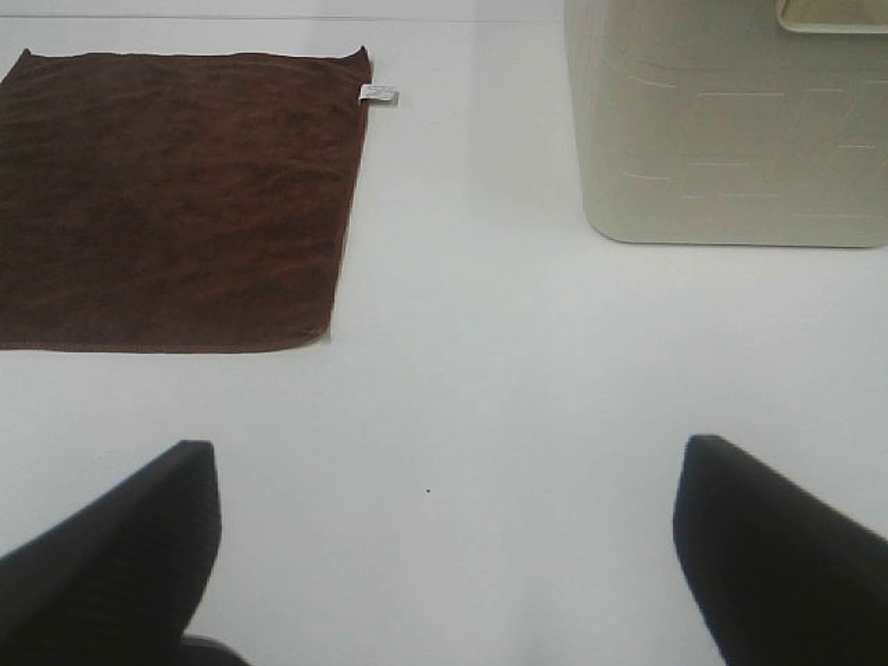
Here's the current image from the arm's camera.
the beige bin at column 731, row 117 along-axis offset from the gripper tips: 30.4 cm.
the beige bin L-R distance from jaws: 16.9 cm right.
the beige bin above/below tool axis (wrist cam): 3.2 cm up.
